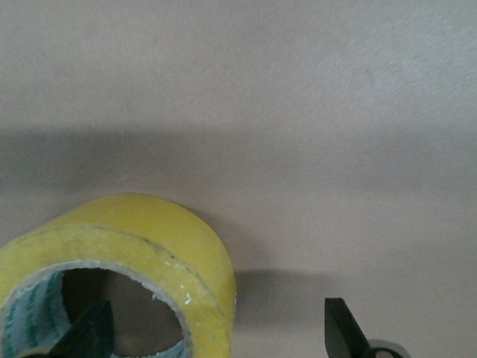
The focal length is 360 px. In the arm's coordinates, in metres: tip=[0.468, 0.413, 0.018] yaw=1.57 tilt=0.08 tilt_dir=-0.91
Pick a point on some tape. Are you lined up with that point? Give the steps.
Tape: pixel (129, 257)
Where the gripper would land: (219, 306)
Gap right in the image ≈ -0.026 m
Gap up in the image ≈ 0.038 m
Image right, in the arm's axes = (cos(yaw), sin(yaw)) = (cos(1.57), sin(1.57)) = (0.001, 1.000)
Image up, in the arm's axes = (-sin(yaw), cos(yaw)) = (-1.000, 0.001)
Move = gap right * image right + gap up * image up = -0.026 * (0.001, 1.000) + 0.038 * (-1.000, 0.001) = (-0.038, -0.026) m
Goal = tip + move = (0.468, 0.413) + (-0.038, -0.026) = (0.430, 0.387) m
Distance to move = sqrt((-0.038)^2 + (-0.026)^2) = 0.046 m
Lined up (within 0.02 m)? 0.046 >= 0.02, so no
